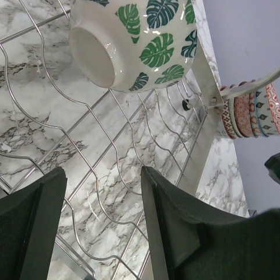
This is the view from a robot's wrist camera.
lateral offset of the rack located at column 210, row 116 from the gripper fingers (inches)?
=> Around 7.1 inches right.
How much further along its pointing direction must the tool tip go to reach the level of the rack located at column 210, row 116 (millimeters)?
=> 214 millimeters along the approach axis.
